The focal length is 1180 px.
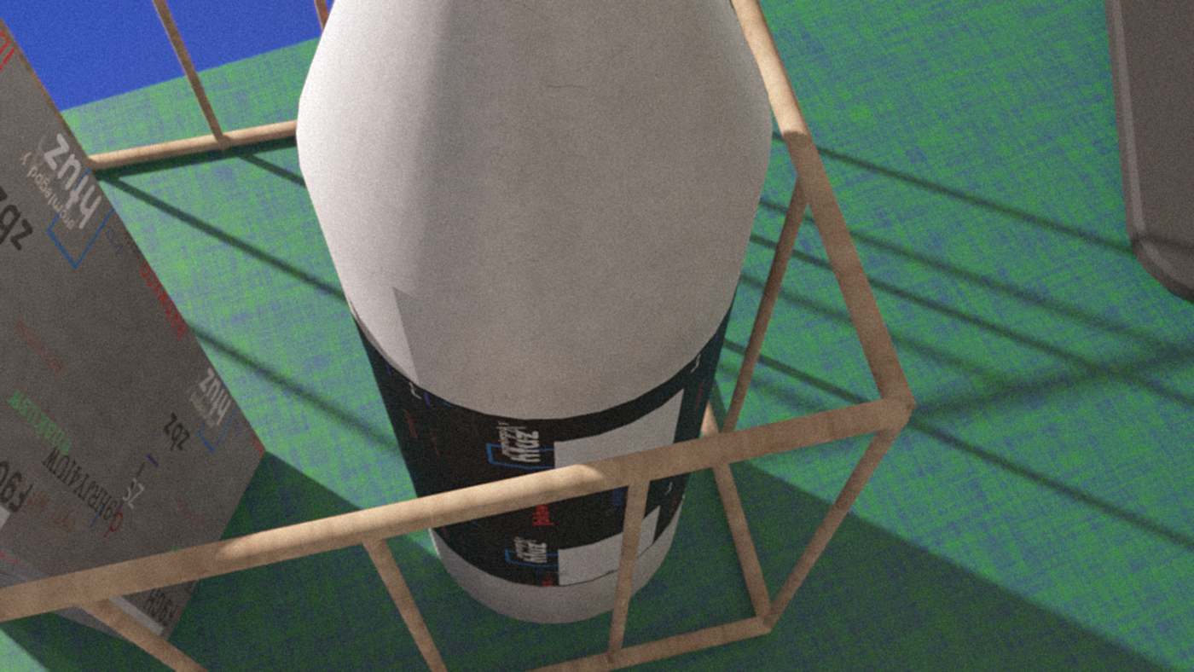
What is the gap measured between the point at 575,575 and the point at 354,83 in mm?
166

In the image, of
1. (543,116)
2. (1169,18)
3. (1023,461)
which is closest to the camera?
(543,116)

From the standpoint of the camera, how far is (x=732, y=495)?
35.0cm

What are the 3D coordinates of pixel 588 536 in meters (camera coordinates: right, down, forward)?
(-0.002, 0.046, 0.268)

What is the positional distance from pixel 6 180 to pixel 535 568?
0.146 meters

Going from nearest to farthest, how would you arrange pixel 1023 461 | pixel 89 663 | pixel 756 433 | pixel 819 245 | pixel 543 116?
1. pixel 543 116
2. pixel 756 433
3. pixel 89 663
4. pixel 1023 461
5. pixel 819 245

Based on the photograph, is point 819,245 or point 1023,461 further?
point 819,245

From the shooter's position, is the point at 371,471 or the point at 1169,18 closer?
the point at 371,471

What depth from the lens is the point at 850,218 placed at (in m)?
0.402

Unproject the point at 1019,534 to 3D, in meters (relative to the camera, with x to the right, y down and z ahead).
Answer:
(0.127, 0.059, 0.352)

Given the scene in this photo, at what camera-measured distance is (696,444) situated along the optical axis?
0.632ft

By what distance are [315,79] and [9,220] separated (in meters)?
0.073

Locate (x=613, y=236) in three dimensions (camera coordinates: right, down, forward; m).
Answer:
(0.002, -0.014, 0.164)

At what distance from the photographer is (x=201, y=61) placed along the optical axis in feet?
5.045

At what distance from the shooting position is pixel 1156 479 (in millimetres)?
361

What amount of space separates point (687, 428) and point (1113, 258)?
0.724 ft

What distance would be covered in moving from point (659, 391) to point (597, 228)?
0.054m

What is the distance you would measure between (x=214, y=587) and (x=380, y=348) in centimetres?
16.9

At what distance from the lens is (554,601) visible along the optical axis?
31.5cm

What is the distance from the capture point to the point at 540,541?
267 mm

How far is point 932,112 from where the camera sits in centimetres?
42.3

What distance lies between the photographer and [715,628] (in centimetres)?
33.2
